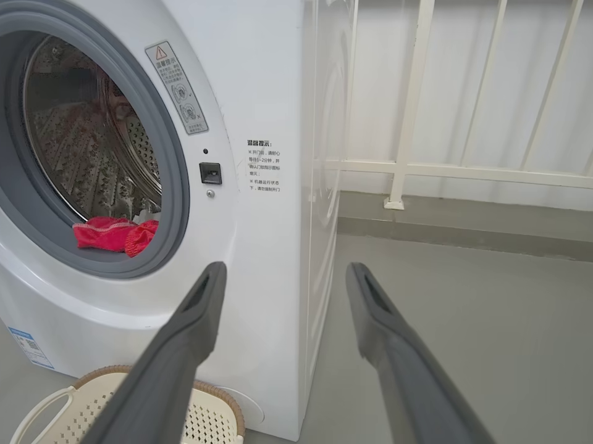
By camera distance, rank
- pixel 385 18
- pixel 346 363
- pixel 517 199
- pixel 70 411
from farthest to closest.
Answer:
pixel 517 199 > pixel 385 18 > pixel 346 363 > pixel 70 411

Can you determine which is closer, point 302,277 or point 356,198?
point 302,277

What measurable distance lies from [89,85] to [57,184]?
232mm

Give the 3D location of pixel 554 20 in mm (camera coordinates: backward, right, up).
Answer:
(-829, 702, 550)

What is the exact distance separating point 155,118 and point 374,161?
0.882 metres

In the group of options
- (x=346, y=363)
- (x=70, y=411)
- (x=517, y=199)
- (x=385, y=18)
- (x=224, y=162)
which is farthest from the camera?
(x=517, y=199)

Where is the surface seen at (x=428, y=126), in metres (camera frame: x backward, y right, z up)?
(-1.015, 0.430, 0.313)

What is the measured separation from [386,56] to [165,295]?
0.932 meters

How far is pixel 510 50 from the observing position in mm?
880

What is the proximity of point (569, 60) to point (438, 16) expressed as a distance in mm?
384

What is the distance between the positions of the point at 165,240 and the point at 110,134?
0.454m

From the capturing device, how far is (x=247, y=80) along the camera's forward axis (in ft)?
0.763

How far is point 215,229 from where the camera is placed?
0.327 m

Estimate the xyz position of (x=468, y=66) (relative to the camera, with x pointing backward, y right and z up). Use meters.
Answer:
(-0.919, 0.509, 0.463)

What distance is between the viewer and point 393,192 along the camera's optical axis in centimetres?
107.6

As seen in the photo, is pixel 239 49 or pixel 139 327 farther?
pixel 139 327

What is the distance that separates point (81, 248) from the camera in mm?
429

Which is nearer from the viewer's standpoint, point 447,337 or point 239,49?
point 239,49

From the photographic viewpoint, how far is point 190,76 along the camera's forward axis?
0.255 meters

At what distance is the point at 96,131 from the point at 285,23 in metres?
0.584

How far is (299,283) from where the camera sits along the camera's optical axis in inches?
12.49

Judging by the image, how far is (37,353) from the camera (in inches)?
21.03

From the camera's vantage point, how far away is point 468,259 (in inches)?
36.99
